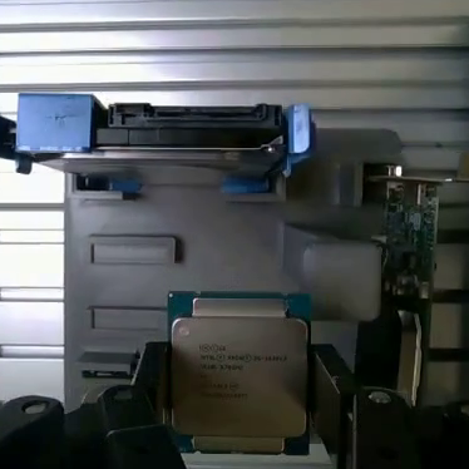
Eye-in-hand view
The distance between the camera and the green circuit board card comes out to 258 millimeters.
